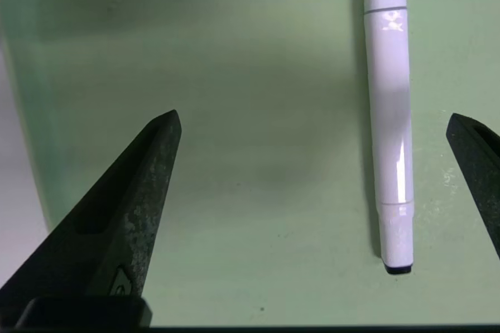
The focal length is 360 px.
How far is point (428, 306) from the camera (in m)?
0.184
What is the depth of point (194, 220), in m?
0.173
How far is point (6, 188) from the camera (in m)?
0.170
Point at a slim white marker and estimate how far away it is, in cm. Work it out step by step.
Pixel: (389, 115)
Opposite edges: (370, 103), (410, 101)
Size in pixels = √((410 - 370)² + (103 - 101)²) = 40 px
Real size ≈ 1.7 cm
Depth = focal length · real size / size in pixels = 360 · 1.7 / 40 = 15.3 cm
